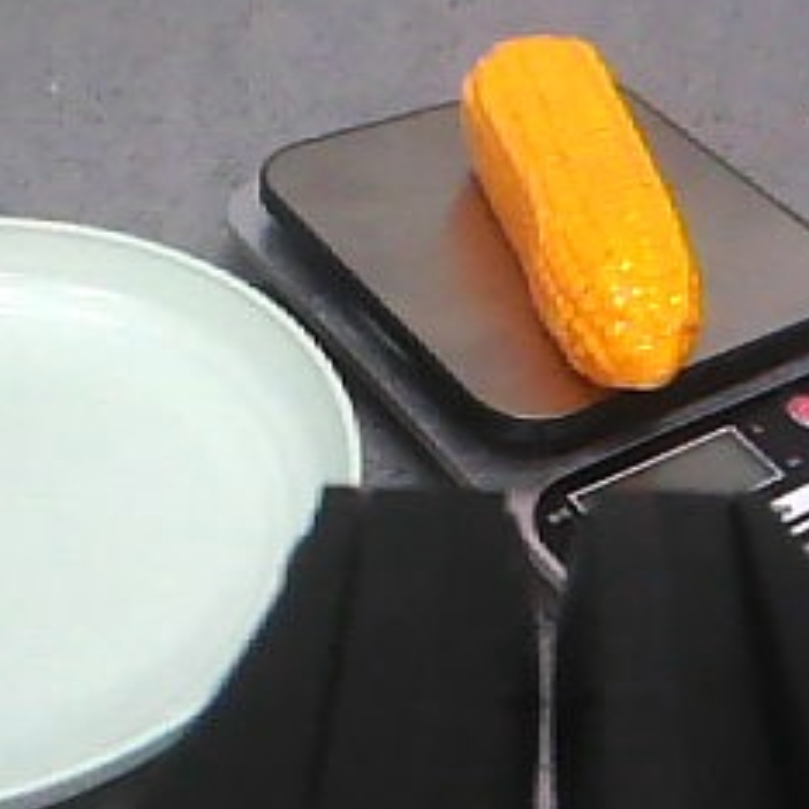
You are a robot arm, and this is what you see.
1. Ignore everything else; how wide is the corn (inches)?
1.7 inches
